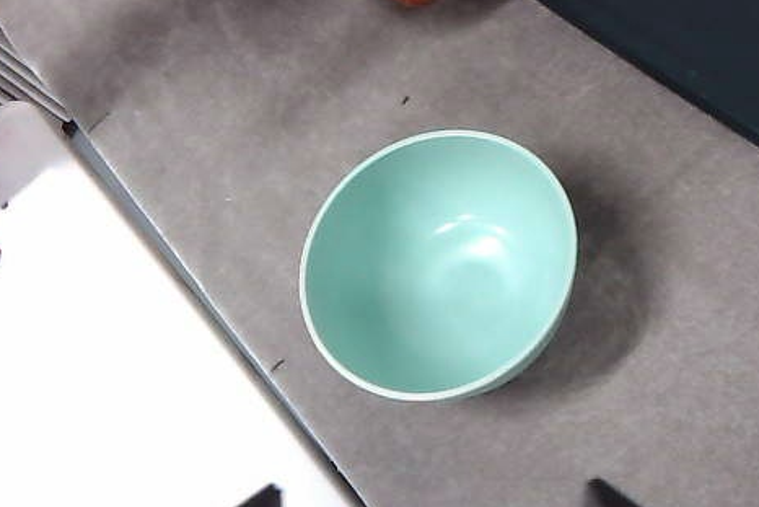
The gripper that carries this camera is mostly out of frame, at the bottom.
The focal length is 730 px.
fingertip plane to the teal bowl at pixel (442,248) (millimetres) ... 240
